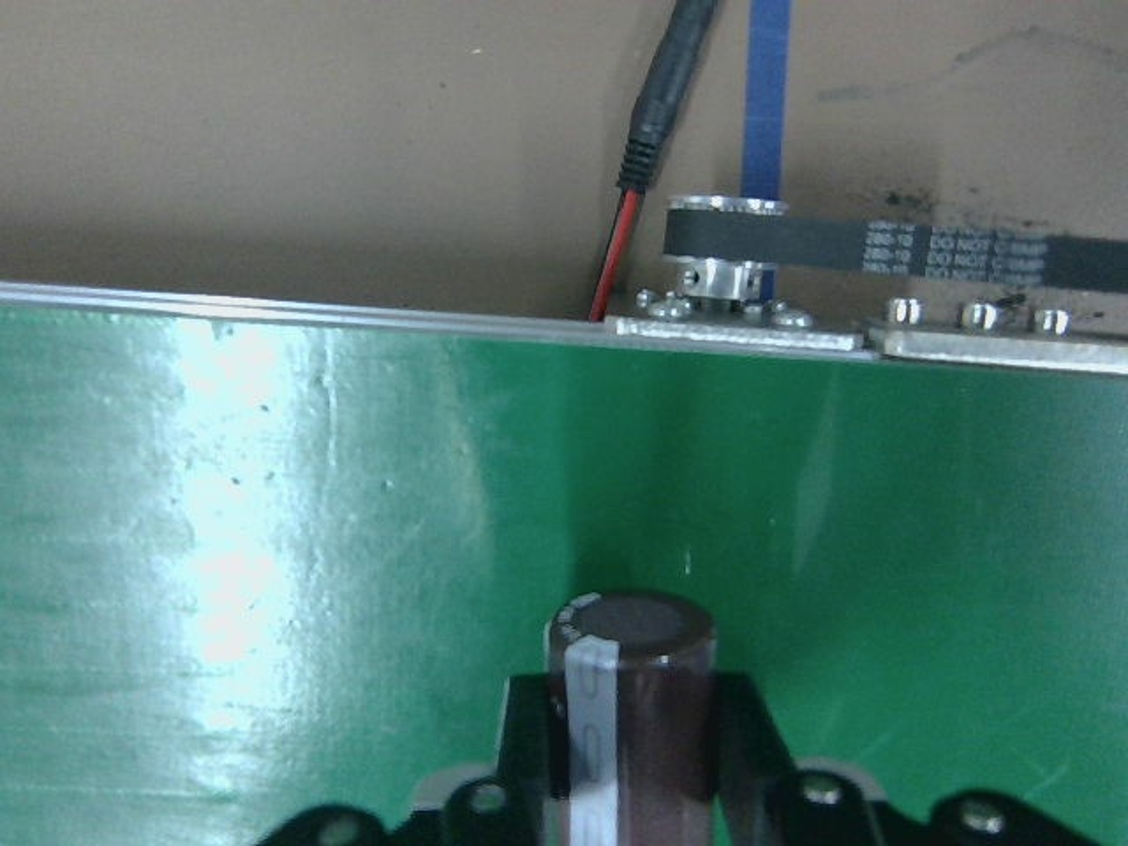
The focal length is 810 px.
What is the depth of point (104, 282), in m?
0.231
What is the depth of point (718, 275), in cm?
18.5
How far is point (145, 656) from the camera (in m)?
0.180
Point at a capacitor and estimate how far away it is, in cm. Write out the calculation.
Pixel: (631, 656)
Edge pixels: (550, 719), (711, 719)
Size in pixels = 711 - 550 = 161 px
Physical size ~ 2.8 cm
Depth = focal length * physical size / size in pixels = 810 * 2.8 / 161 = 14.1 cm
